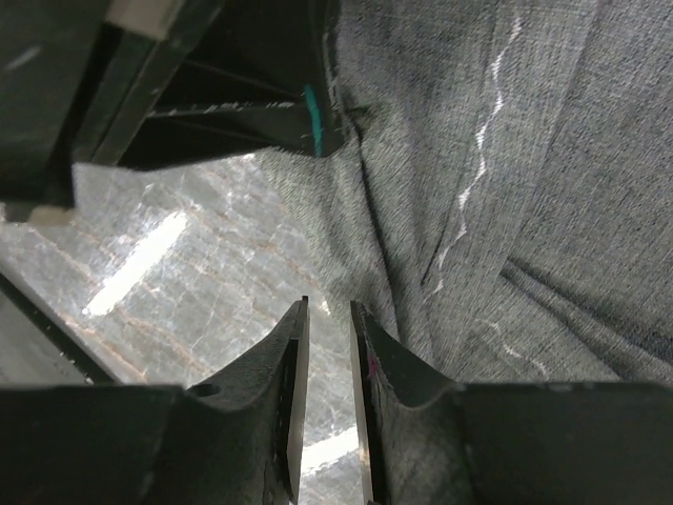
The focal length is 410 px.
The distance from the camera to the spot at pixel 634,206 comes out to 14.4 cm.
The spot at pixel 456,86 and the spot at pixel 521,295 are 8.4 cm apart.
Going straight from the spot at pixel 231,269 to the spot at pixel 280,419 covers 12.2 cm.
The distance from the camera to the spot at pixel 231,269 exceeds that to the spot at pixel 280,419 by 11.2 cm.
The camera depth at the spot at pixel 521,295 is 16.3 cm.
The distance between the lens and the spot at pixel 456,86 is 14.6 cm.
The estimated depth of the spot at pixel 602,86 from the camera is 13.4 cm.
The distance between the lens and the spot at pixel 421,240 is 15.8 cm.
